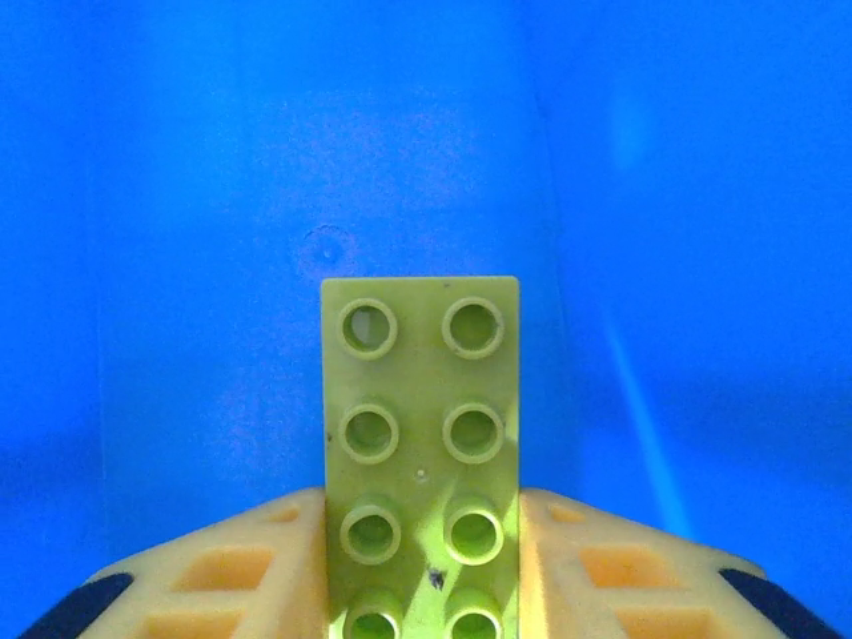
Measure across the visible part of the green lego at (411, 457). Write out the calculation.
Physical size ≈ 3.0 cm
Opposite edges: (326, 457), (517, 457)
Size in pixels = 517 − 326 = 191 px
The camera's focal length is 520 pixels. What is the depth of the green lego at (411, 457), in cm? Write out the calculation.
Depth = focal length × physical size ÷ size in pixels = 520 × 3.0 ÷ 191 = 8.2 cm
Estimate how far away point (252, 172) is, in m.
0.143
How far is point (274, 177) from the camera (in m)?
0.144
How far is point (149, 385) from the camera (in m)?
0.137
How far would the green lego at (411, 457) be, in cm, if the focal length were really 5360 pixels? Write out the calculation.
Depth = focal length × physical size ÷ size in pixels = 5360 × 3.0 ÷ 191 = 84.2 cm
